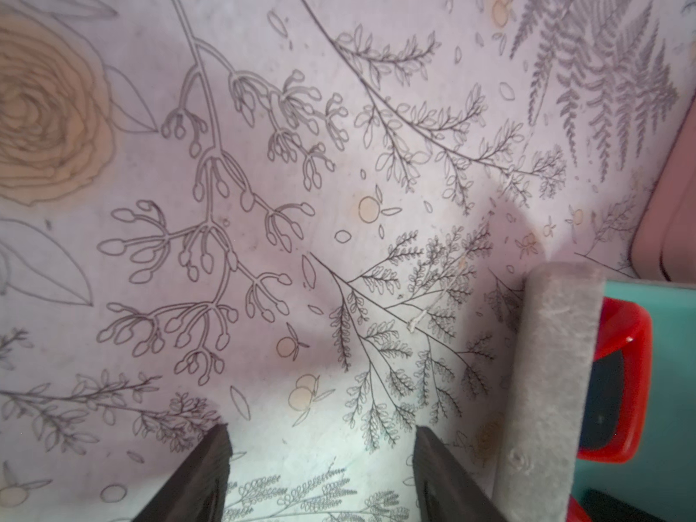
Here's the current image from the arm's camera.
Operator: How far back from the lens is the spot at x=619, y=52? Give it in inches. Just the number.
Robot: 6.5
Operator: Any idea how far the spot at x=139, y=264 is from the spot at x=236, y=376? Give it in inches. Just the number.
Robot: 1.7
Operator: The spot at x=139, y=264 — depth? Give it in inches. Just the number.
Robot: 3.1
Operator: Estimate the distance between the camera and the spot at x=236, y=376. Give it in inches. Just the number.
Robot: 3.7
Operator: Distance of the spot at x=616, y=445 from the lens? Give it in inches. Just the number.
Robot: 5.1
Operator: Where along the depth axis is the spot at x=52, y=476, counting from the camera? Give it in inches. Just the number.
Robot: 2.9
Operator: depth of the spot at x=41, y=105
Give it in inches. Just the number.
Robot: 2.6
